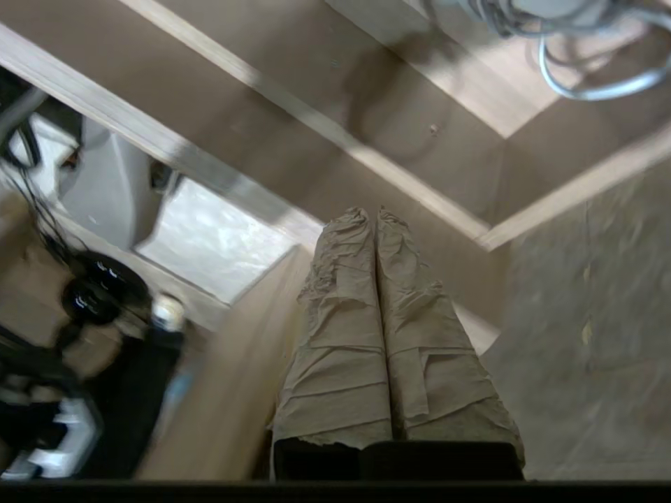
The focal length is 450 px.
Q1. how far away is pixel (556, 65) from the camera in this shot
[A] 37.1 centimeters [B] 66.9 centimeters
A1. [A]

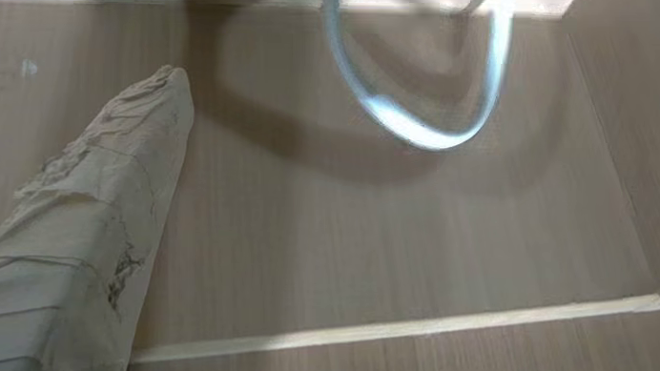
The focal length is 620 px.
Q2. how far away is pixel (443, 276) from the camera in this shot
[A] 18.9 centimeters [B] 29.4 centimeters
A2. [A]

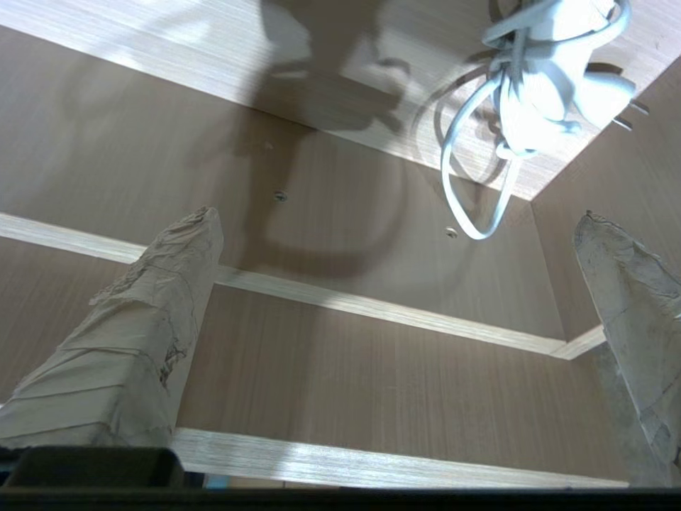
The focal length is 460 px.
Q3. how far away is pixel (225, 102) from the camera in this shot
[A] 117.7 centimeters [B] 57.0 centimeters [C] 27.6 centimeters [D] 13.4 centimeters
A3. [C]

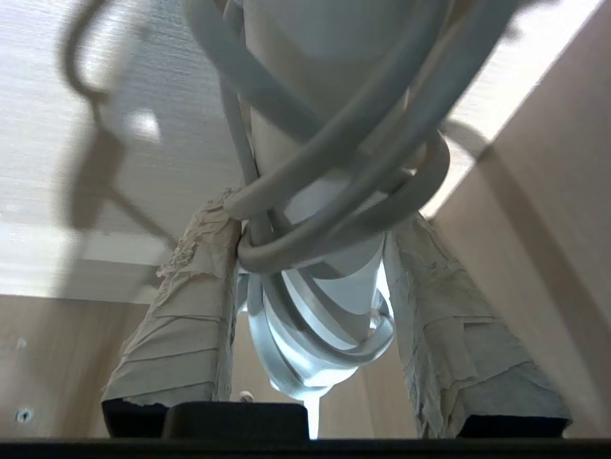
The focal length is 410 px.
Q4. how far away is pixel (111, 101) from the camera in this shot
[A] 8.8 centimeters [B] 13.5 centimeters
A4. [B]

